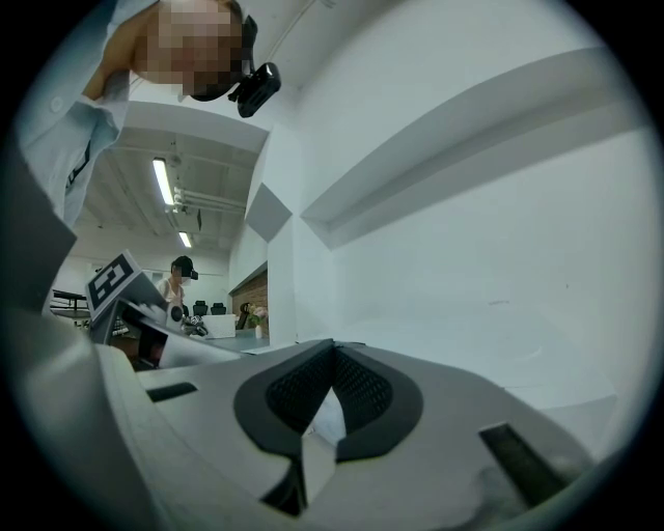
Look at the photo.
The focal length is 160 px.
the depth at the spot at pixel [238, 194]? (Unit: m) 2.557 m
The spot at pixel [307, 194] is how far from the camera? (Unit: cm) 62.5 cm
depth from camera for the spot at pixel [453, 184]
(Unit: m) 0.335 m
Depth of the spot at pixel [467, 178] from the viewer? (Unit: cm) 30.5 cm
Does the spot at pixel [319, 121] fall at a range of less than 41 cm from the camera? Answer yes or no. no
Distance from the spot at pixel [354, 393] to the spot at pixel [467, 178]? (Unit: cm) 50.5 cm
